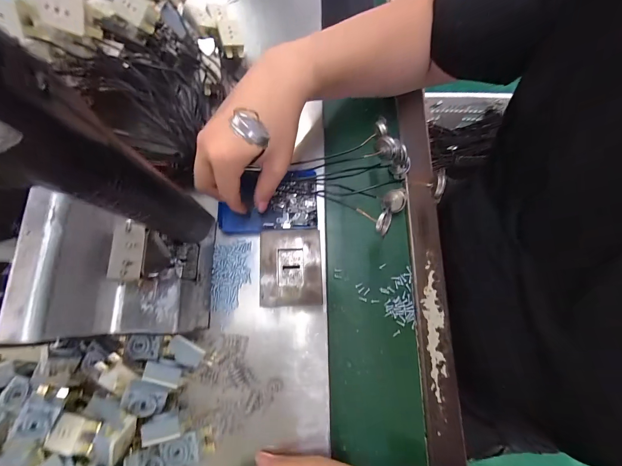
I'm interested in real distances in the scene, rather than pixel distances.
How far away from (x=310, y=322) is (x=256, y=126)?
218 mm

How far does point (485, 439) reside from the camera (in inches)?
14.64

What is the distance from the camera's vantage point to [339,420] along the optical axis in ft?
0.968

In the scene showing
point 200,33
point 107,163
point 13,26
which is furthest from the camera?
point 200,33

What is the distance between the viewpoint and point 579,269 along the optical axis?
0.273 meters

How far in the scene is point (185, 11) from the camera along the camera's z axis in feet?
1.139

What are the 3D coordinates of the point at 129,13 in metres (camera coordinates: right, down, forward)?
(-0.193, -0.232, 0.301)

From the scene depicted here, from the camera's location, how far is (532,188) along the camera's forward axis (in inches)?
11.39

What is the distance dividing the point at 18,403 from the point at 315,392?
0.275m

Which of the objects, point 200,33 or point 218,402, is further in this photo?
point 200,33

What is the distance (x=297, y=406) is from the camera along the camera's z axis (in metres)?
0.279

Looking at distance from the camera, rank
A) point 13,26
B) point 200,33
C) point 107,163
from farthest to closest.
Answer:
point 200,33 → point 13,26 → point 107,163

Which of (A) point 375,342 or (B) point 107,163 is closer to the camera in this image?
(B) point 107,163

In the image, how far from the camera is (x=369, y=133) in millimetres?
417

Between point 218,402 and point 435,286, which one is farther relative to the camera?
point 435,286

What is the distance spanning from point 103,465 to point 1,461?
8.0cm

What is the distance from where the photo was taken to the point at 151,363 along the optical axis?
0.267 meters

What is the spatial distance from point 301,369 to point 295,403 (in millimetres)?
32

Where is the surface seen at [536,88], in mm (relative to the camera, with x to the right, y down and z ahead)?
(205, -130, 263)

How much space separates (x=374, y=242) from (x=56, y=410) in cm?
35.0

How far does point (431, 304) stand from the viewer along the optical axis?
12.83 inches

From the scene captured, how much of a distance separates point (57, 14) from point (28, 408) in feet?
1.108

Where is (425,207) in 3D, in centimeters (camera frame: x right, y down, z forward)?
(13.8, -3.1, 34.6)
